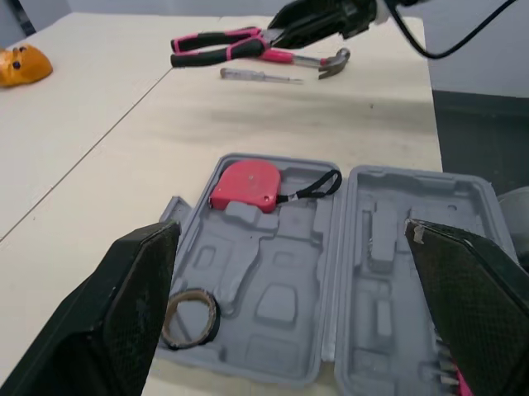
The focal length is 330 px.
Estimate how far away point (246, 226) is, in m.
0.275
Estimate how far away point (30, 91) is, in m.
0.529
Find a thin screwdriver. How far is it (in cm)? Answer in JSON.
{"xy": [259, 75], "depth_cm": 47.6}
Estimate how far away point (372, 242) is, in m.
0.248
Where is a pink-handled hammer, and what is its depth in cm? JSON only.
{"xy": [335, 61], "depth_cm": 46.7}
